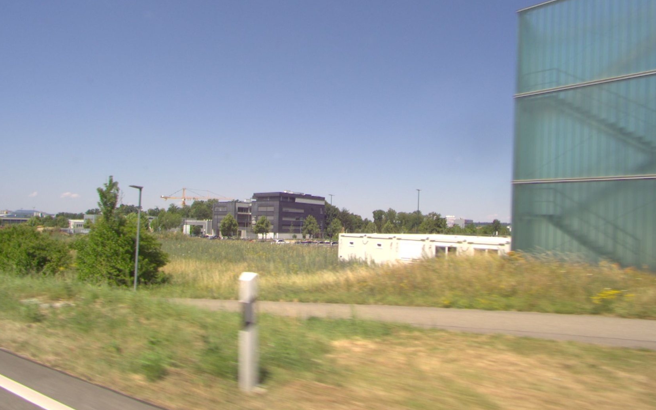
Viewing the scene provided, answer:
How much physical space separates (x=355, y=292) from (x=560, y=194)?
8.70 m

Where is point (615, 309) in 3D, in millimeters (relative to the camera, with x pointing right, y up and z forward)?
(7019, -2476, 9697)

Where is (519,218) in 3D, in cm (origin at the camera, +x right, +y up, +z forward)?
(778, -54, 1613)

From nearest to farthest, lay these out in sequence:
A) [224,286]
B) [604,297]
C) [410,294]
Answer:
[604,297] → [410,294] → [224,286]

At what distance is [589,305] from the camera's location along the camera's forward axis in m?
10.3

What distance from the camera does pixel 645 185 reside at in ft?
45.0

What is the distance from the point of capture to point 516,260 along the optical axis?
51.2ft

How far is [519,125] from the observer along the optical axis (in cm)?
1635

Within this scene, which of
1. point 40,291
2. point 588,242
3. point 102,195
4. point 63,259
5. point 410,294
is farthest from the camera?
point 63,259

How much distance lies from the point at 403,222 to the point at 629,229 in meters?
64.0

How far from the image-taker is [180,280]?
2052cm

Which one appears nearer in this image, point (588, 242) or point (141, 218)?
point (588, 242)

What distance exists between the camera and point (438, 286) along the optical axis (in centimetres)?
1328

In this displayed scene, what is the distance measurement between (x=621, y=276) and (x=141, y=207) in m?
19.7

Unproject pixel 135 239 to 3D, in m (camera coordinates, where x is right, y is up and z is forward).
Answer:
(-10.04, -1.70, 19.81)

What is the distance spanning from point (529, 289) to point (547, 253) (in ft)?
12.8

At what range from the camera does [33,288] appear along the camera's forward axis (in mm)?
8061

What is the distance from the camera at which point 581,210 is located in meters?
14.8

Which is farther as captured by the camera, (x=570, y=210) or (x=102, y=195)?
(x=102, y=195)

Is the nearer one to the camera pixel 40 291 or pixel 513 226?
pixel 40 291

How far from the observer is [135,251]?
2149 centimetres

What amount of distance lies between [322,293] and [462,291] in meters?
5.15

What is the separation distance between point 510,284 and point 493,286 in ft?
2.02
